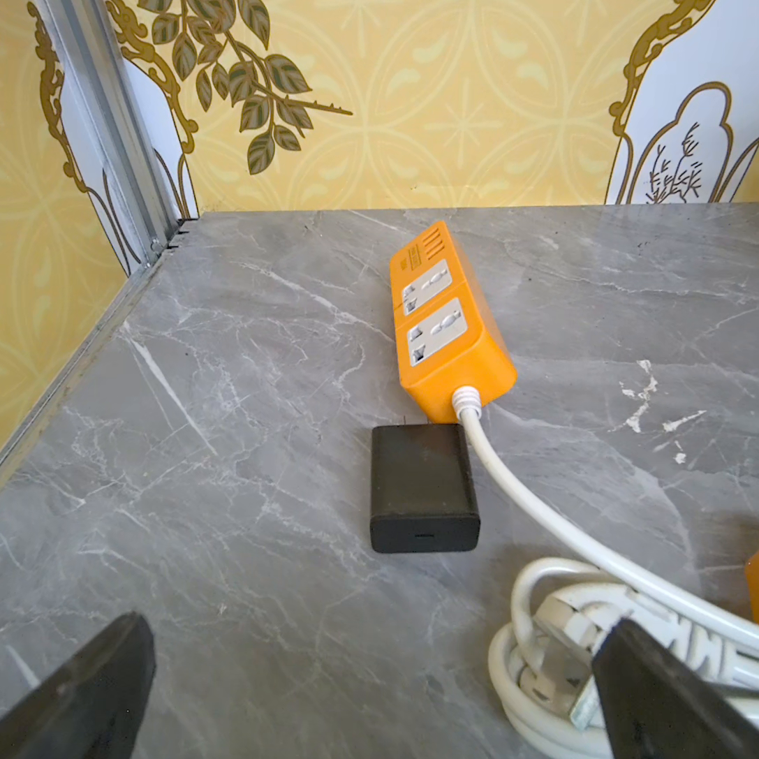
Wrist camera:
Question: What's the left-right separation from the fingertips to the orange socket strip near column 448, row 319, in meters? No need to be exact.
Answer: 0.04 meters right

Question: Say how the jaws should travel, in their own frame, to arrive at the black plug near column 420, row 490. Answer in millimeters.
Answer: 24 millimeters right, 47 millimeters down, 101 millimeters forward

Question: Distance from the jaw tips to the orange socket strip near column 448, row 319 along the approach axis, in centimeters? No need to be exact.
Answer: 17 centimeters

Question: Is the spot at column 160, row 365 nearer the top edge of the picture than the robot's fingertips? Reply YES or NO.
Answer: YES

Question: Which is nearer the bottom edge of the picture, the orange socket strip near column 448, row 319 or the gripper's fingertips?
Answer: the gripper's fingertips

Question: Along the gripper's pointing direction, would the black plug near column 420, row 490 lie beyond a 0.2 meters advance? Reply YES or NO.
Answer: NO

